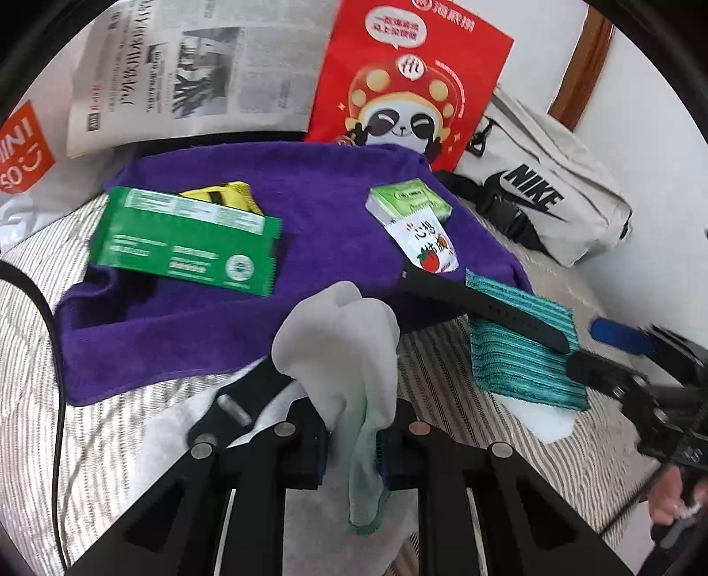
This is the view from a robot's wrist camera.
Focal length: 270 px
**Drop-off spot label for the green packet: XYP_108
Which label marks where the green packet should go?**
The green packet should go to the spot labelled XYP_108.

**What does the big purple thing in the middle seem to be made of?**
It seems to be made of soft, fuzzy fabric, like a towel.

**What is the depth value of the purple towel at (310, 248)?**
Approximately 203 millimetres.

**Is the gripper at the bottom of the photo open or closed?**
Closed on a pale cloth.

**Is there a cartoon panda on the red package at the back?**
Yes, there is.

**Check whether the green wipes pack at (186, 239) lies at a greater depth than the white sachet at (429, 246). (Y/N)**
N.

